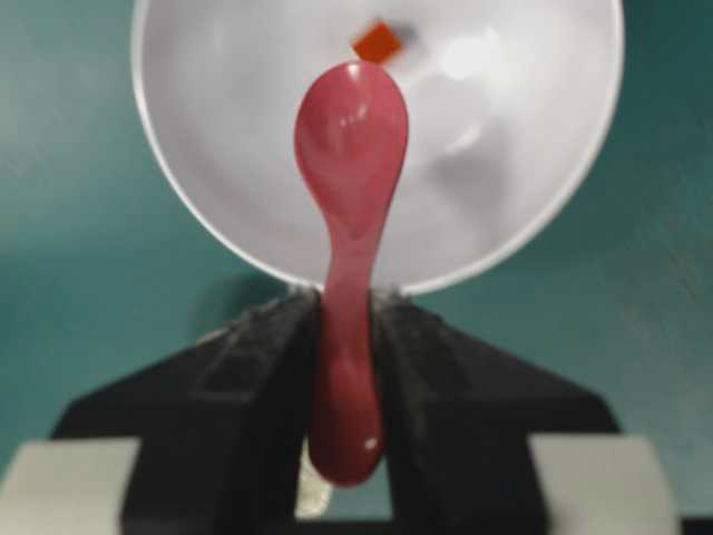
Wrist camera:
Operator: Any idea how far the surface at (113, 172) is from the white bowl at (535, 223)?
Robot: 189 mm.
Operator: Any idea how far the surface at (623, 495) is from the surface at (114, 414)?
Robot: 55 mm.
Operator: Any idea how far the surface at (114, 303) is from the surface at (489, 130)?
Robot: 183 mm.
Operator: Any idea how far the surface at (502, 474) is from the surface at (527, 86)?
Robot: 200 mm.
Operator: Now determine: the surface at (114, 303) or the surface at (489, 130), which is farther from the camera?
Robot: The surface at (114, 303).
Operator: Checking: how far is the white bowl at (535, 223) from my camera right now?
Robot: 223 mm.
